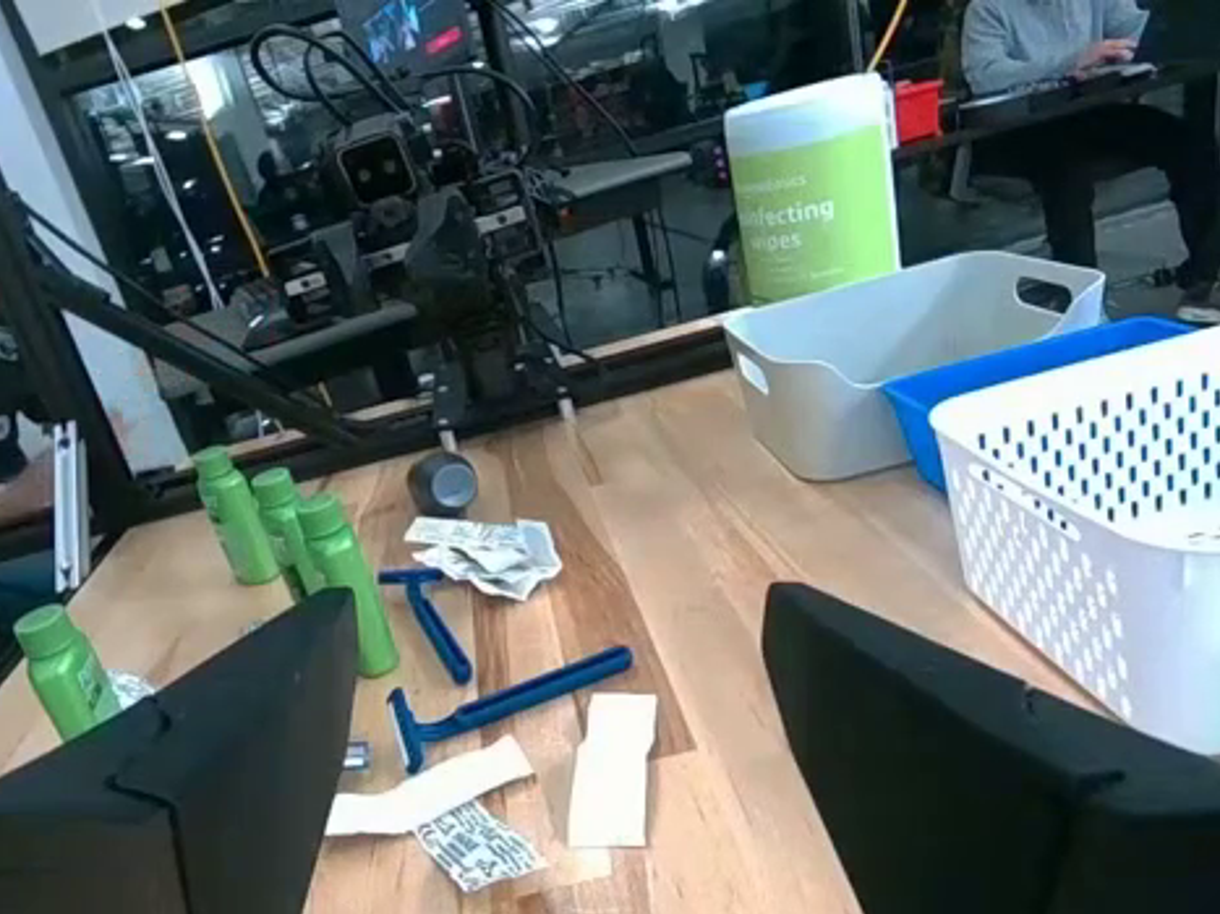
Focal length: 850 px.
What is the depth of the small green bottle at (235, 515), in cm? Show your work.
Real size ≈ 10.0 cm
Edge pixels: (207, 447), (263, 583)
Size in pixels = √((263 − 207)² + (583 − 447)²) = 147 px
Distance = focal length × real size ÷ size in pixels = 850 × 10.0 ÷ 147 = 57.8 cm
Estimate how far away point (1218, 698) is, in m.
0.260
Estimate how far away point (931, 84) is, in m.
2.121
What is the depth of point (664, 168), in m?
1.209
